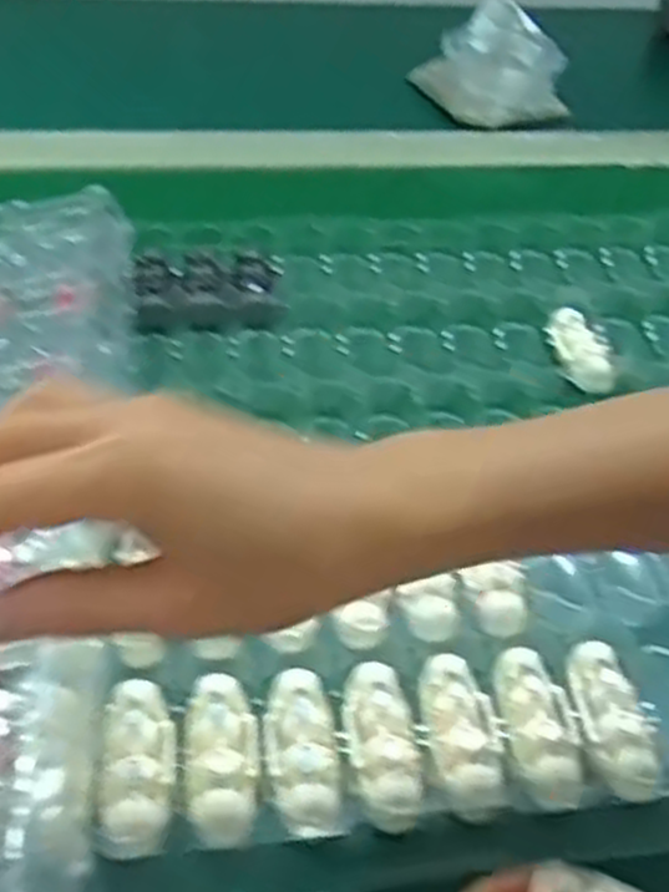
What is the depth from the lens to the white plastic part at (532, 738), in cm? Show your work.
Opposite edges: (517, 646), (560, 811)
Actual size across the line of sight ≈ 6.7 cm
Apparent size = √((560 - 517)² + (811 - 646)²) = 171 px
Focal length ≈ 980 px
Depth = focal length · actual size / apparent size = 980 · 6.7 / 171 = 38.4 cm
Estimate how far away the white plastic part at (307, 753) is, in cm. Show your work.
Opposite edges: (294, 668), (310, 838)
Actual size across the line of sight ≈ 6.4 cm
Apparent size = √((310 - 294)² + (838 - 668)²) = 171 px
Depth = focal length · actual size / apparent size = 980 · 6.4 / 171 = 36.7 cm
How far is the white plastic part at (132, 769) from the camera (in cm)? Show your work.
Opposite edges: (148, 680), (126, 859)
Actual size across the line of sight ≈ 6.6 cm
Apparent size = √((148 - 126)² + (859 - 680)²) = 180 px
Depth = focal length · actual size / apparent size = 980 · 6.6 / 180 = 35.9 cm
